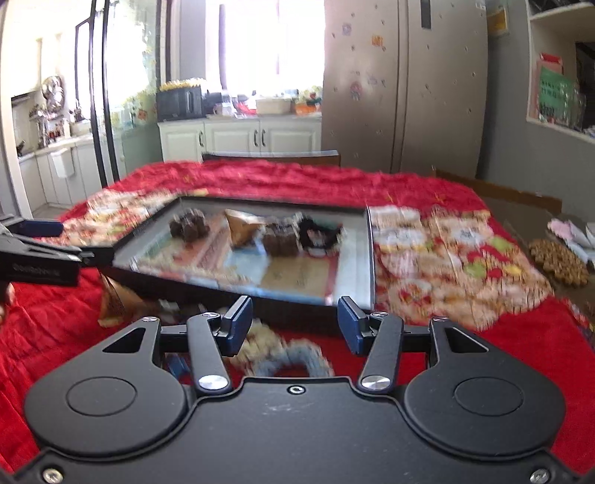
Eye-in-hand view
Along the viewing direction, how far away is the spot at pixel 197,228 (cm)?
Roughly 38.0 cm.
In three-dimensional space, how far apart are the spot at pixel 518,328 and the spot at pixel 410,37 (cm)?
Roughly 144.3 cm.
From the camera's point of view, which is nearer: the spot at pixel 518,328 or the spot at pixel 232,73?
The spot at pixel 518,328.
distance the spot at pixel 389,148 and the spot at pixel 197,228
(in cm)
Roughly 127.5 cm.
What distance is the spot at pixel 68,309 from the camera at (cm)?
Roughly 24.6 cm.
